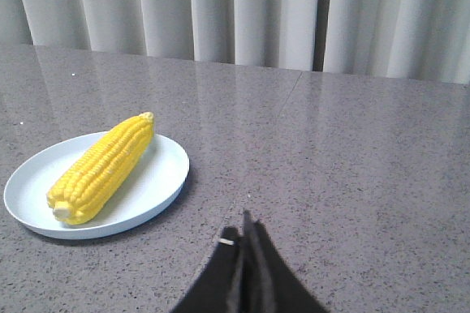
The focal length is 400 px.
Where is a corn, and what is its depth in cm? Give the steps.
Location: (82, 190)
Endpoints: (87, 150), (121, 183)
Apparent size = sqrt((121 - 87)**2 + (183 - 150)**2) = 47 px
True size ~ 4.6 cm
Depth = focal length * true size / apparent size = 400 * 4.6 / 47 = 39.1 cm
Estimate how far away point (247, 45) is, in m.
0.78
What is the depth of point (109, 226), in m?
0.35
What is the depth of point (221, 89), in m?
0.68
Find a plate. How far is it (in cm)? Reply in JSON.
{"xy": [156, 180], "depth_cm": 44.0}
